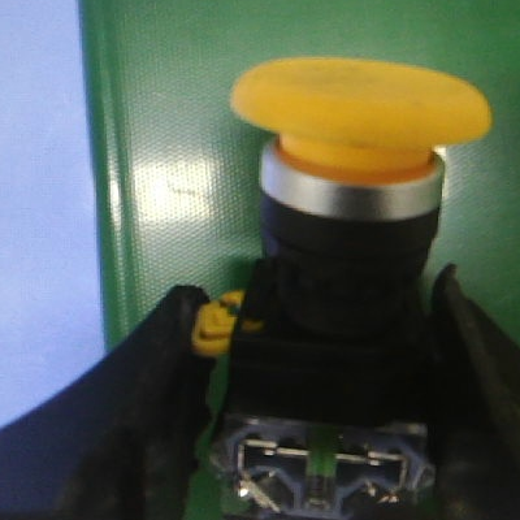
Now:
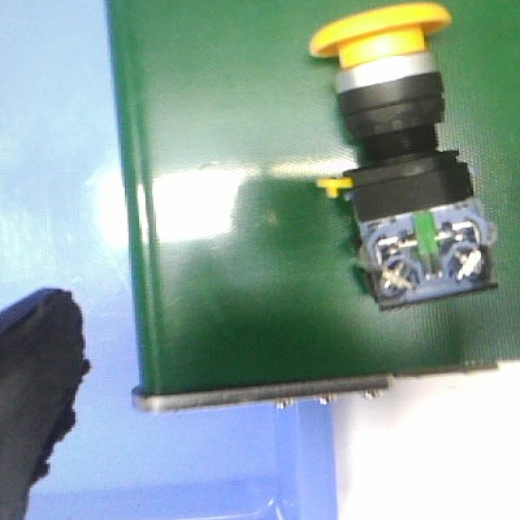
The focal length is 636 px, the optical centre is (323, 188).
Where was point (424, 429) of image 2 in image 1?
hidden
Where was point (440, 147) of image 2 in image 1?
moved
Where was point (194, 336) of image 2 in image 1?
hidden
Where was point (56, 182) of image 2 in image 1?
[24, 233]
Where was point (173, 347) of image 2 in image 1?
hidden
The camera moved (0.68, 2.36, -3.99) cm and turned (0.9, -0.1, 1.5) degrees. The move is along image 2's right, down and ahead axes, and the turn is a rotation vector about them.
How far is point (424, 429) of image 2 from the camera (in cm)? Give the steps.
Same point in image 1: hidden, so can't triangulate
Depth by eye: about 26.7 cm
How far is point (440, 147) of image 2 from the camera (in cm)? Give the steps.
Same point in image 1: it moved, so can't triangulate
Depth by eye: about 19.5 cm
